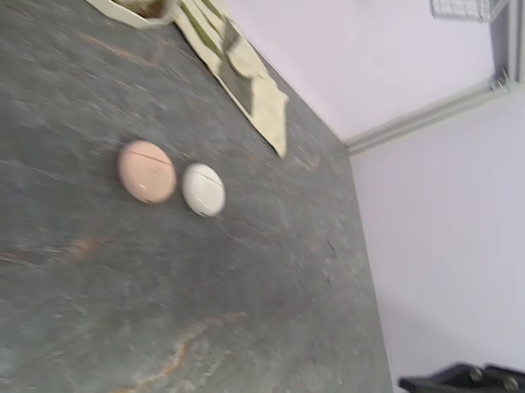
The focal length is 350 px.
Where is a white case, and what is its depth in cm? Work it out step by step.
Pixel: (202, 189)
Endpoints: (203, 163), (203, 216)
Apparent size = 216 - 163 = 53 px
Real size ≈ 5.0 cm
Distance from the camera = focal length × real size / apparent size = 350 × 5.0 / 53 = 33.0 cm
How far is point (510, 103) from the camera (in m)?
0.79
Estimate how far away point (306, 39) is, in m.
0.61
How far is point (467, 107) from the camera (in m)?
0.82
